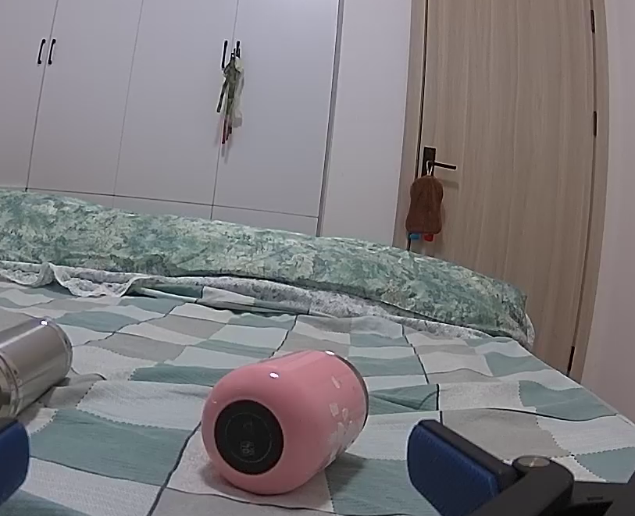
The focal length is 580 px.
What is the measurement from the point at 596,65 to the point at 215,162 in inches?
69.97

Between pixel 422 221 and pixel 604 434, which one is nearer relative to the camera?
pixel 604 434

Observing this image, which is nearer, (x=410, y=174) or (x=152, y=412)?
(x=152, y=412)

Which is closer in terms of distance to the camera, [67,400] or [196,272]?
[67,400]

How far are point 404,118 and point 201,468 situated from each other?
2159 mm

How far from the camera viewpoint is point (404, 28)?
233.6 cm

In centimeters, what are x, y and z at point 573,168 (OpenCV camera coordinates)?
(112.8, -39.3, 234.5)

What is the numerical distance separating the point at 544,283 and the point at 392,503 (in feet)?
7.283

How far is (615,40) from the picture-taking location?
231.7 centimetres

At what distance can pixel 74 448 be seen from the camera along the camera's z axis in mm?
334

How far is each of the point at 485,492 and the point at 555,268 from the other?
8.067ft

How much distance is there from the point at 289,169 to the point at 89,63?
101.2 centimetres

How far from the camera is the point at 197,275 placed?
111.5cm

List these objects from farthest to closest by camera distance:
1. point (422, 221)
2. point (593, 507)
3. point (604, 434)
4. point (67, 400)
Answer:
point (422, 221)
point (604, 434)
point (67, 400)
point (593, 507)

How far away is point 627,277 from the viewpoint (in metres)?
2.158

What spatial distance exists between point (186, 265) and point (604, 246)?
1958mm

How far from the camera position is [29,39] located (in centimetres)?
233.0

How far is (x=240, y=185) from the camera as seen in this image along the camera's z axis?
2335 mm

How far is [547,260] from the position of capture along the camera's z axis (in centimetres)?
234.7

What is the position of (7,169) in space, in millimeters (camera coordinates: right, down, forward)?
(-1383, -417, 2337)

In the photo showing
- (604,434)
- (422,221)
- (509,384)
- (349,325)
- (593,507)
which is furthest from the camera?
(422,221)

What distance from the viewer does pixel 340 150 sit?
2338mm

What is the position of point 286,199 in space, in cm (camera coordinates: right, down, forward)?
(-12.4, -23.5, 233.6)
